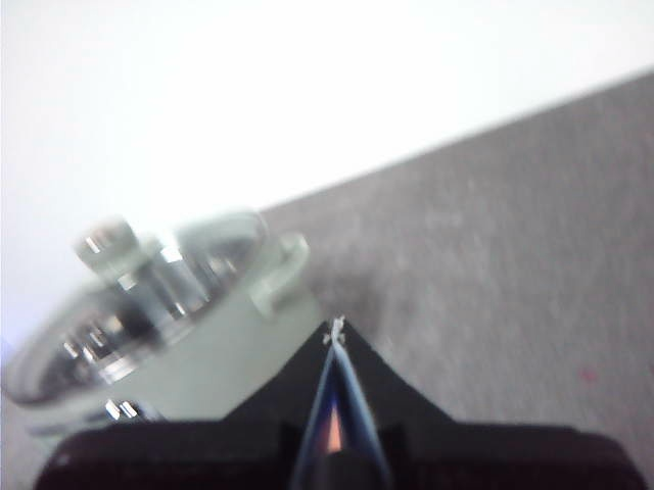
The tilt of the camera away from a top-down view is 66°.
